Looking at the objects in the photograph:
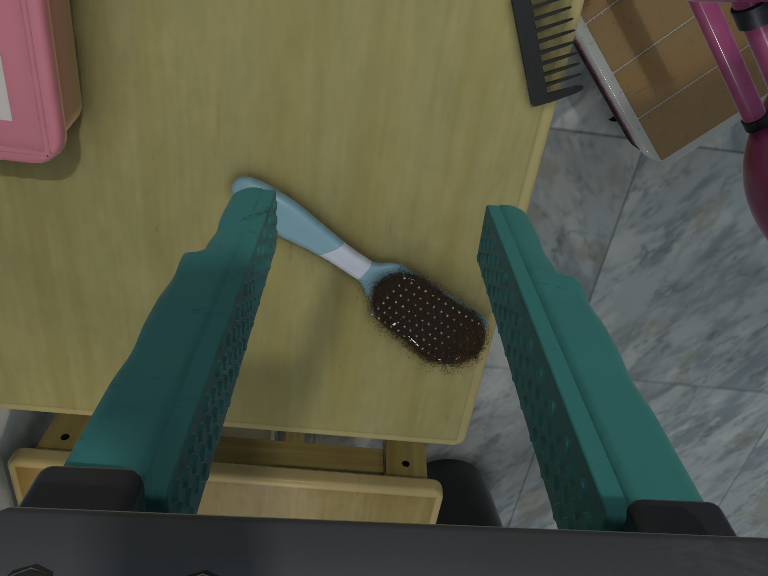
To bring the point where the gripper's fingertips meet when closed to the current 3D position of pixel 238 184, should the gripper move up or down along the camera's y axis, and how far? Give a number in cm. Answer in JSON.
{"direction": "up", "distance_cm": 5.7}

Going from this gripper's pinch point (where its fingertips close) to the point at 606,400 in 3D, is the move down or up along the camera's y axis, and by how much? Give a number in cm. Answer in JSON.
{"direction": "down", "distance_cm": 3.5}

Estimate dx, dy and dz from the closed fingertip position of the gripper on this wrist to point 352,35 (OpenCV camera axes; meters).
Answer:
(-0.019, -0.146, 0.228)

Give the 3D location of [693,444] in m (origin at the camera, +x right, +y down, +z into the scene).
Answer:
(0.844, 0.427, 1.668)

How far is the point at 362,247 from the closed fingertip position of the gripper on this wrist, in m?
0.309

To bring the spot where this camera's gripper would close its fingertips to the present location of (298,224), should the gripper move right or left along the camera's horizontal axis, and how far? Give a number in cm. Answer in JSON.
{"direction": "left", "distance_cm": 6.2}

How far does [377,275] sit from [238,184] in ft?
0.408

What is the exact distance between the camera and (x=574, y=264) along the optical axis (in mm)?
1370

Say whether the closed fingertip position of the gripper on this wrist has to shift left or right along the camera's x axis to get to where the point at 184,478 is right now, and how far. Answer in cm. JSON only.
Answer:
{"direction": "left", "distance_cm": 2.6}

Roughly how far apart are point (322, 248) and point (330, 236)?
0.036 ft

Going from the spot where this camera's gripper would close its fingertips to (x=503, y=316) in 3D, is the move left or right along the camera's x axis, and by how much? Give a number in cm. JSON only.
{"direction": "right", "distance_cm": 2.8}

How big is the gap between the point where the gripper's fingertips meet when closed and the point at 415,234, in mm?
305

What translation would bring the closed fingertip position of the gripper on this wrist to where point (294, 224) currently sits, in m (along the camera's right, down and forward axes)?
(-0.065, -0.029, 0.282)

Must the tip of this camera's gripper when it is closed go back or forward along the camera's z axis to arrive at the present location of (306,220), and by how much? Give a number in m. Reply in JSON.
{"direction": "forward", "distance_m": 0.282}

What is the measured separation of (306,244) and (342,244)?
0.089 feet

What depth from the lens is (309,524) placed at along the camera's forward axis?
62 mm

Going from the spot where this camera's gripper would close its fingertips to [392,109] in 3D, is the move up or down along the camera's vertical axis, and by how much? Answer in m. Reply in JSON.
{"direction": "up", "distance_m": 0.105}

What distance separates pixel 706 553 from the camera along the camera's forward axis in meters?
0.062

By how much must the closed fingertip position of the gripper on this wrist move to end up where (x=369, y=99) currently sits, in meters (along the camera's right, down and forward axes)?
(-0.009, -0.111, 0.249)

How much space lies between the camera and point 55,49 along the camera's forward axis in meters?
0.359
